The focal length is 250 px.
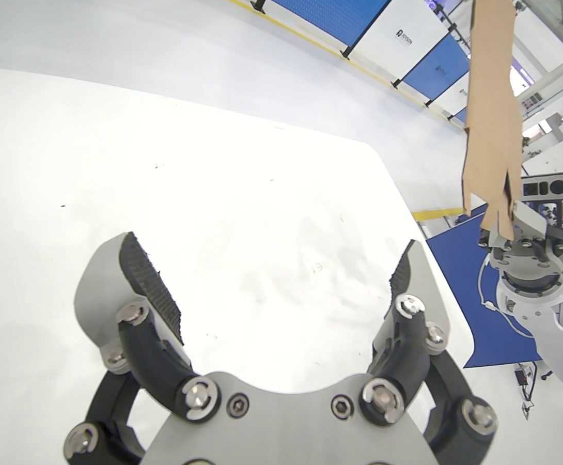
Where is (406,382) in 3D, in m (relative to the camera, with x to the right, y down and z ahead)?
(0.034, 0.041, 0.064)

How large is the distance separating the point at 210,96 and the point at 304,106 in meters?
0.89

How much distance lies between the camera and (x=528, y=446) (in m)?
1.80

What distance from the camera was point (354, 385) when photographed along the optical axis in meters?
0.06

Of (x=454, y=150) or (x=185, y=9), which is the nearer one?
(x=185, y=9)

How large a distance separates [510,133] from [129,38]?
1.84 meters

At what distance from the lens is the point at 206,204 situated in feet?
1.08

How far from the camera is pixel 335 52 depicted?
3.13 m

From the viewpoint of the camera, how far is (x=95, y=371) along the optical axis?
19.9 centimetres

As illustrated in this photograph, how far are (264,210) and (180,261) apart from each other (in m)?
0.15

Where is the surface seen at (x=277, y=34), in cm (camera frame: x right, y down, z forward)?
(-4.6, -197.4, 240.5)

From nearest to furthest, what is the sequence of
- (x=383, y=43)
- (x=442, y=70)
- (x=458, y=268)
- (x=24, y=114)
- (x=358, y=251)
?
(x=24, y=114), (x=358, y=251), (x=458, y=268), (x=383, y=43), (x=442, y=70)

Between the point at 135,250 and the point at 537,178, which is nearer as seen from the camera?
the point at 135,250

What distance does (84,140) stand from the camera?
0.901 feet

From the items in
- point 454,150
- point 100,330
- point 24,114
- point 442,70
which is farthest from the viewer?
point 454,150

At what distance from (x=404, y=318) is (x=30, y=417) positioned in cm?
26.5

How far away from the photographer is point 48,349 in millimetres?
188

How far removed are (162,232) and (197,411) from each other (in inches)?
10.11

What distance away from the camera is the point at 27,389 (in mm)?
171

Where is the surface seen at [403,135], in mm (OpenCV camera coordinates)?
(1582, -1261, 3138)

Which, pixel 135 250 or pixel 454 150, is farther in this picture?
pixel 454 150

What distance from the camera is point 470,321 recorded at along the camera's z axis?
3.381 ft

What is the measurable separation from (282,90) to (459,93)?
4.23m
